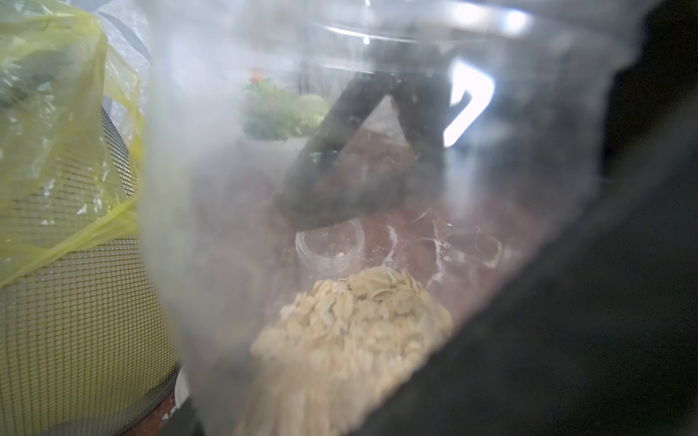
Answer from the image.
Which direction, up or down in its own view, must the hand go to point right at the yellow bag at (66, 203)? up
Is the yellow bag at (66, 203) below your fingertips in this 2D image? no
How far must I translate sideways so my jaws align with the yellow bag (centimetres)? 14.3 to the left
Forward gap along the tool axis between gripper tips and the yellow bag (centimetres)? 5.1
